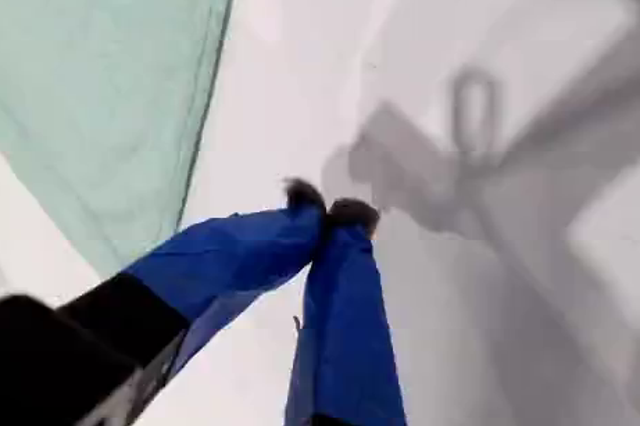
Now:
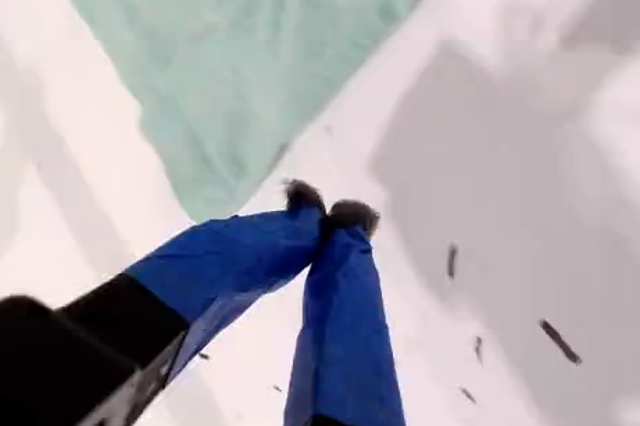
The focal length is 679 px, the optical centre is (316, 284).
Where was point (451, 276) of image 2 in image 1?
hidden
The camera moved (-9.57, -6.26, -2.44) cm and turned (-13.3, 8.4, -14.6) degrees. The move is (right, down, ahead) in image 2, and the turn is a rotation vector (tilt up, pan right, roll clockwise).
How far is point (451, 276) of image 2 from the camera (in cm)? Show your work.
Same point in image 1: hidden, so can't triangulate
Depth by eye ≈ 22.9 cm
